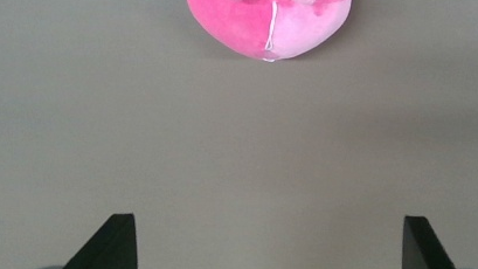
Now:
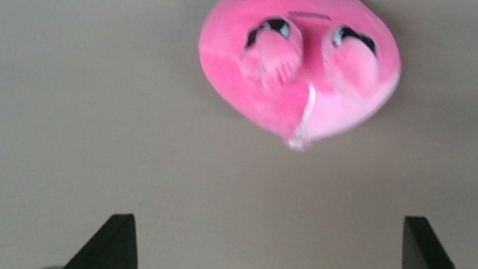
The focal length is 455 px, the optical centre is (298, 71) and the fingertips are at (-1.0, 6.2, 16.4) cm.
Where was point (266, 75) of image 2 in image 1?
out of view
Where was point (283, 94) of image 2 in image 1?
[252, 11]
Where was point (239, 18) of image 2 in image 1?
out of view
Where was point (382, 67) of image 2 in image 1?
out of view
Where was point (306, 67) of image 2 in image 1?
out of view
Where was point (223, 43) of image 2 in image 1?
out of view
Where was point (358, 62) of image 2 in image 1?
out of view
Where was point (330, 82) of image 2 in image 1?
out of view
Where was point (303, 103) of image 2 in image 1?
[269, 18]
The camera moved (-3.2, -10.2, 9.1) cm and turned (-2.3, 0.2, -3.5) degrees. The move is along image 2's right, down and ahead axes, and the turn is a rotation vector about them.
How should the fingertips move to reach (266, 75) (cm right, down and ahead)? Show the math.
Match in image 1: out of view, so can't triangulate
Depth ~ 33.7 cm
Right of the camera = (x - centre x) * depth / focal length = (266 - 298) * 33.7 / 455 = -2.4 cm
Down from the camera = (y - centre y) * depth / focal length = (75 - 71) * 33.7 / 455 = 0.3 cm
From the fingertips = (right, down, depth) - fingertips = (-2.4, 0.3, 33.7) - (-1.0, 6.2, 16.4) = (-1.4, -5.9, 17.3) cm
Between the fingers? no
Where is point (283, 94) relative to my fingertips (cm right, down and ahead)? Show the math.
Match in image 1: (252, 11)
Lens distortion: small
Corrected for the turn = (252, 11) rotated by (2.3, -0.2, 3.5) degrees = (254, -10)
Disparity in y = -10 - 94 = -104 px
Pixels from centre = -10 - 71 = -81 px
Depth = (focal length * move down - pixels from centre * move ahead) / disparity = (455 * (-10.2) - (-81) * 9.1) / (-104) = (-4641 - (-737.1)) / (-104) = -3903.9 / (-104) = 37.5 cm
Right of the camera = (x - centre x) * depth / focal length = (283 - 298) * 37.5 / 455 = -1.2 cm
Down from the camera = (y - centre y) * depth / focal length = (94 - 71) * 37.5 / 455 = 1.9 cm
From the fingertips = (right, down, depth) - fingertips = (-1.2, 1.9, 37.5) - (-1.0, 6.2, 16.4) = (-0.2, -4.3, 21.1) cm
Between the fingers? no
